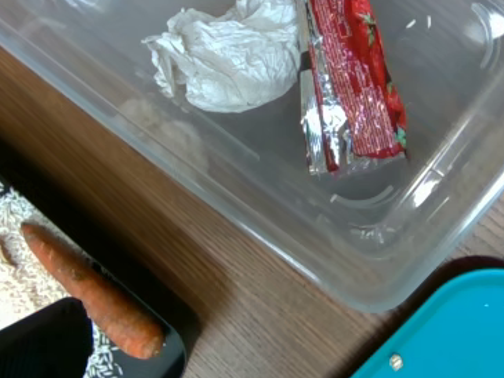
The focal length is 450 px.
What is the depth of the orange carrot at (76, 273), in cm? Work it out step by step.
Actual size ≈ 13.0 cm
Edge pixels: (26, 223), (157, 354)
Apparent size = √((157 − 26)² + (354 − 223)²) = 185 px
Distance = focal length × actual size ÷ apparent size = 450 × 13.0 ÷ 185 = 31.6 cm
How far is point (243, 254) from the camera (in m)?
0.306
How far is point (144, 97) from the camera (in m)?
0.302
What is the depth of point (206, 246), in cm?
30.9
